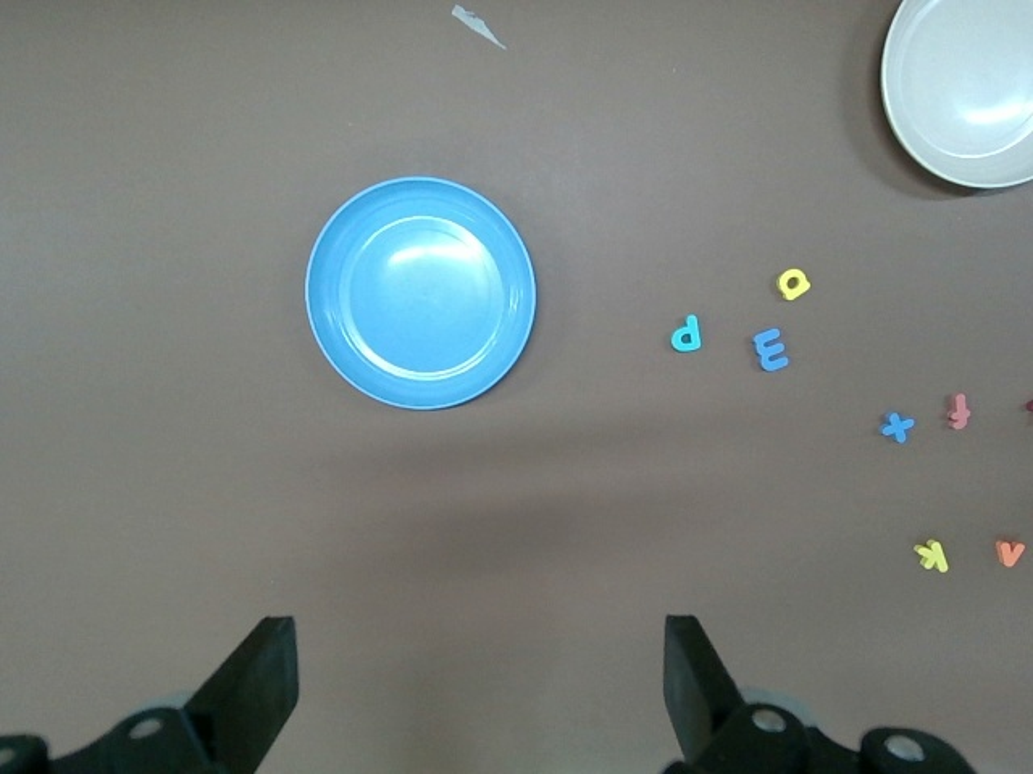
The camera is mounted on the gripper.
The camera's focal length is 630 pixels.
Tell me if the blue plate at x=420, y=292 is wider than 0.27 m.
Nope
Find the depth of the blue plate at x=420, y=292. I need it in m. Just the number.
0.556
